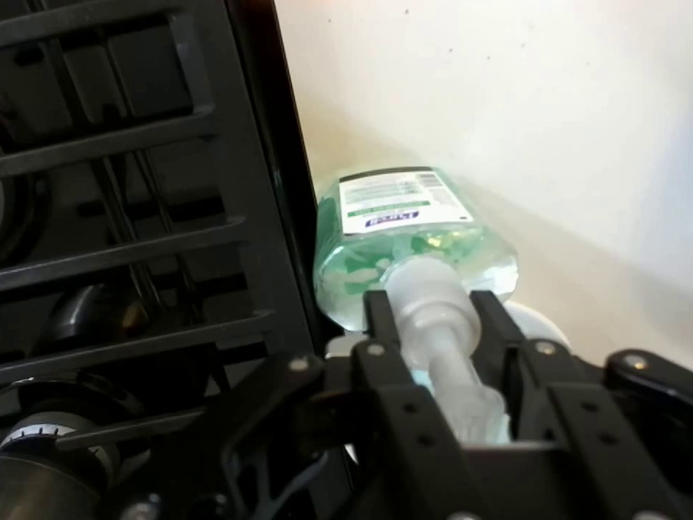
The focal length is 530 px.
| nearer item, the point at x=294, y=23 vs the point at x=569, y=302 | the point at x=294, y=23 |
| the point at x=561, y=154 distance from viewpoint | 276 mm |
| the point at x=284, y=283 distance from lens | 262 mm |
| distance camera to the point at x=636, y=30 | 255 mm |
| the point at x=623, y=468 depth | 81 mm |
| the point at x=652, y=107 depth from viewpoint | 269 mm |
